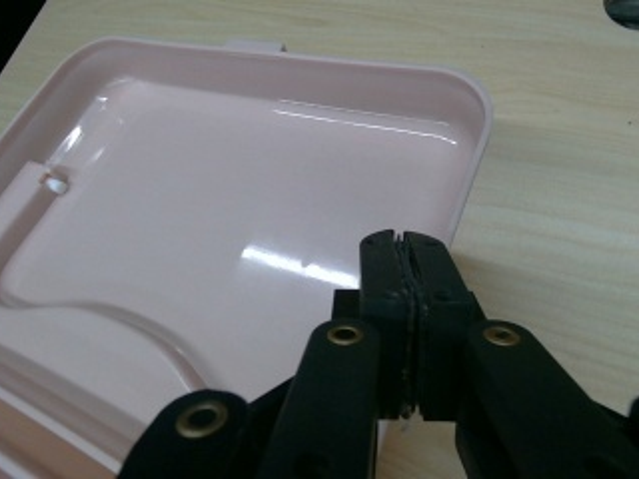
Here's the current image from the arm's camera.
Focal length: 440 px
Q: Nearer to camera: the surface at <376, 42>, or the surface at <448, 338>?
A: surface at <448, 338>
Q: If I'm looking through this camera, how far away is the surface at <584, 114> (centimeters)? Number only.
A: 22.9
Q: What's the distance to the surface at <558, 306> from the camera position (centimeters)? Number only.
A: 20.3
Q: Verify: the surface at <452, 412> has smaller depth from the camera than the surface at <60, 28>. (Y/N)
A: Y
